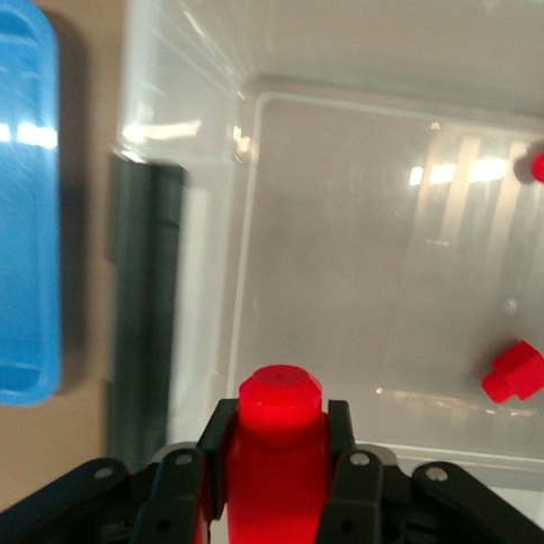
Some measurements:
To bring the blue tray at (2, 334) to the middle of the view, should the viewport pan left or right?
left
If the red block at (524, 373) were pushed directly away from the centre of the photo, which way would it move in the image, left or right?
right
